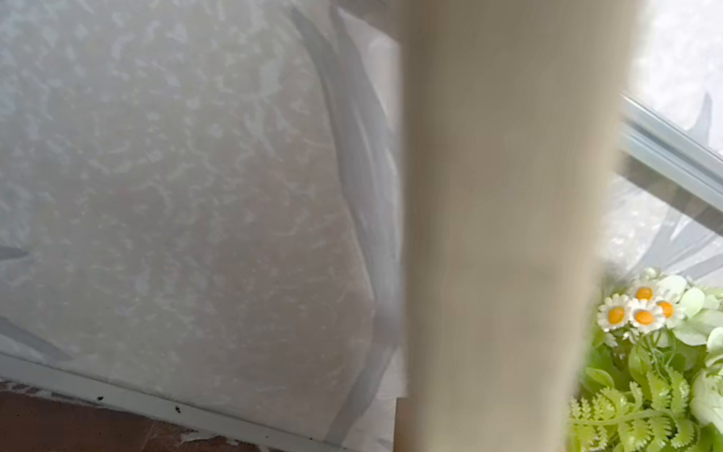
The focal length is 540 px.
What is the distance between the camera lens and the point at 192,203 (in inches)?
16.91

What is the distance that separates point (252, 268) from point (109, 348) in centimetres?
14.8

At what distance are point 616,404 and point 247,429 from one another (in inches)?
13.67

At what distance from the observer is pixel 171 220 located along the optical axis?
1.432ft

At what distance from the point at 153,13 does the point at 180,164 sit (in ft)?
0.306

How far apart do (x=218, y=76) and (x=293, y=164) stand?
72mm

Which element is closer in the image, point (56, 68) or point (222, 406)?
point (56, 68)

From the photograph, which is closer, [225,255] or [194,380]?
[225,255]

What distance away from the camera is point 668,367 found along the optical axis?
32.0cm

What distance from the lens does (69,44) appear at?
1.240 ft

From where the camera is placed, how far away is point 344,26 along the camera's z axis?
0.367 meters

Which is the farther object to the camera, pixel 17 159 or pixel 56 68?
pixel 17 159

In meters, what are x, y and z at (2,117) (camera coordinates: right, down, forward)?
(-0.227, -0.063, 0.401)

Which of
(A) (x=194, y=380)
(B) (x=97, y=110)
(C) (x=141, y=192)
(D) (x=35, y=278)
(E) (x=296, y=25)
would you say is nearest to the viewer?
(E) (x=296, y=25)

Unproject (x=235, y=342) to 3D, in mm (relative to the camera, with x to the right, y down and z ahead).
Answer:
(-106, 98, 493)

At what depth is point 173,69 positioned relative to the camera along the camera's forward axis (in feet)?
1.257

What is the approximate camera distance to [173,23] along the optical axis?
1.215 feet

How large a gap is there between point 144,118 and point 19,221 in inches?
4.96

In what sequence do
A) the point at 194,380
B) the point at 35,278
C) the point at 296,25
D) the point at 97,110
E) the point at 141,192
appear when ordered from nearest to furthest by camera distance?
1. the point at 296,25
2. the point at 97,110
3. the point at 141,192
4. the point at 35,278
5. the point at 194,380

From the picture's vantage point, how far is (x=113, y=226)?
0.439m

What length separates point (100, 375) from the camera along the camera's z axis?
20.04 inches

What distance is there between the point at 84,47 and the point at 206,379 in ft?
0.887

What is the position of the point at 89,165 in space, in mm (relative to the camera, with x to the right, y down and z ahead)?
(-183, -36, 416)
